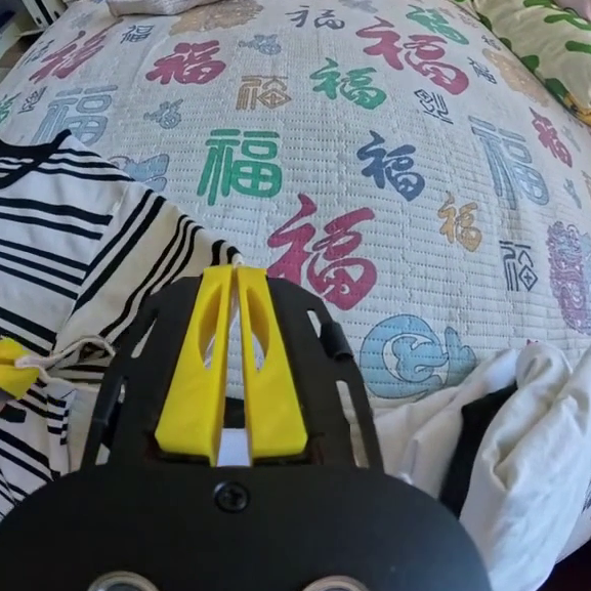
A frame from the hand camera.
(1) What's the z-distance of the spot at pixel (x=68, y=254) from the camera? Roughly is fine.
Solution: 0.24 metres.
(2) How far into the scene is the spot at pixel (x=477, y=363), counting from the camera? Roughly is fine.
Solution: 0.27 metres or so.
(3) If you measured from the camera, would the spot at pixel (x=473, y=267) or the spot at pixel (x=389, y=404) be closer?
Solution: The spot at pixel (x=389, y=404) is closest.
